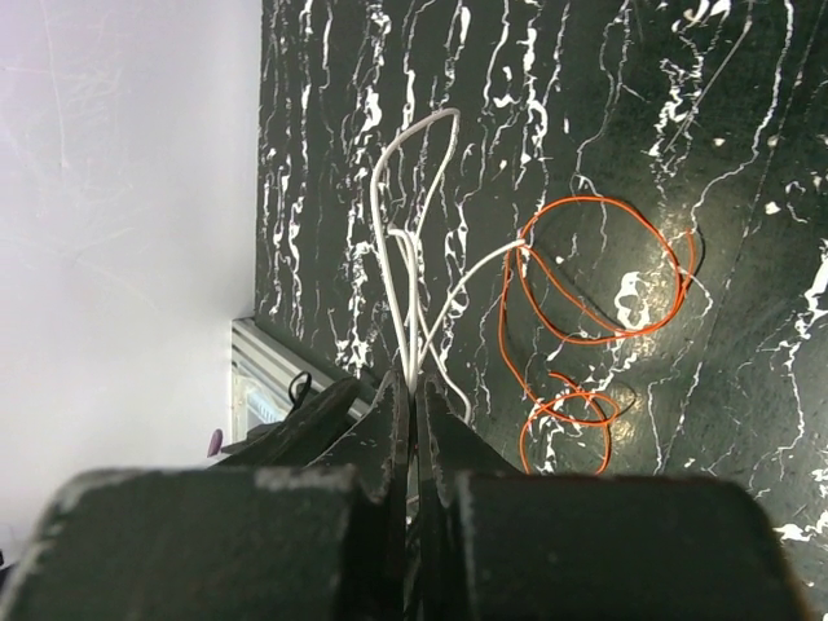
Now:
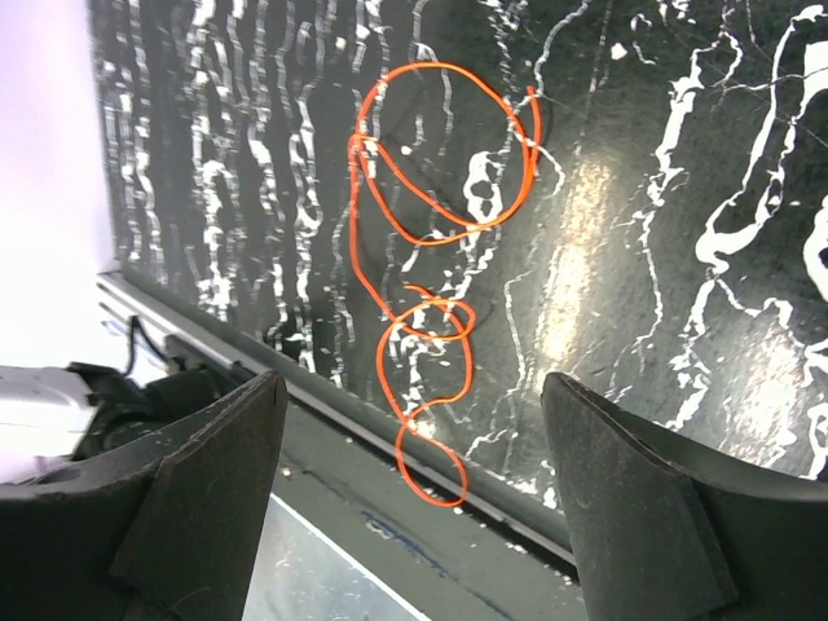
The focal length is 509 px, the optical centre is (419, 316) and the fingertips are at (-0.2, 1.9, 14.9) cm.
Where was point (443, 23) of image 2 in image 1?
[605, 163]
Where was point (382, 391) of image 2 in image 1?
[519, 460]
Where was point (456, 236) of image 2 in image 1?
[602, 337]
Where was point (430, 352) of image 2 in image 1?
[567, 433]
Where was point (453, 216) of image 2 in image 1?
[601, 321]
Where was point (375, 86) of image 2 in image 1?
[535, 204]
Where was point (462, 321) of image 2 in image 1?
[604, 411]
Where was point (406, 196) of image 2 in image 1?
[556, 297]
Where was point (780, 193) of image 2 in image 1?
out of view
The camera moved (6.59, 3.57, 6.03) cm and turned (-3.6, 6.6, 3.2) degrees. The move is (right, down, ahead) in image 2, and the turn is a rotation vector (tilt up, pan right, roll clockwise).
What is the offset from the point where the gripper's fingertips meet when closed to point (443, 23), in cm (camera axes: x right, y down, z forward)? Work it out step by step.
Same point in image 1: (605, 163)
Lens distortion: small
Without the rotation = (605, 163) rotated by (3.6, -6.6, -3.2) degrees = (535, 125)
Shift in y = 125 - 23 = 102 px
Pixels from centre = 125 - 316 = -191 px
Depth = (focal length · move down - pixels from centre · move ahead) / shift = (509 · 3.57 - (-191) · 6.03) / 102 = (1817.13 - (-1151.73)) / 102 = 2968.86 / 102 = 29.1 cm
Right of the camera ≈ 1.4 cm
Down from the camera ≈ -16.9 cm
From the fingertips = (right, down, depth) - fingertips = (1.4, -16.9, 29.1) - (-0.2, 1.9, 14.9) = (1.6, -18.8, 14.2) cm
Between the fingers? no
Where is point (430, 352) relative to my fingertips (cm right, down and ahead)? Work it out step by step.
Same point in image 1: (567, 433)
Lens distortion: small
Without the rotation = (567, 433) rotated by (3.6, -6.6, -3.2) degrees = (509, 391)
Shift in x = 509 - 430 = 79 px
Pixels from centre = 509 - 419 = 90 px
Depth = (focal length · move right - pixels from centre · move ahead) / shift = (509 · 6.59 - 90 · 6.03) / 79 = (3354.31 - 542.7) / 79 = 2811.61 / 79 = 35.6 cm
Right of the camera = (x - centre x) · depth / focal length = (430 - 419) · 35.6 / 509 = 0.8 cm
Down from the camera = (y - centre y) · depth / focal length = (352 - 316) · 35.6 / 509 = 2.5 cm
From the fingertips = (right, down, depth) - fingertips = (0.8, 2.5, 35.6) - (-0.2, 1.9, 14.9) = (1.0, 0.6, 20.7) cm
Between the fingers? no
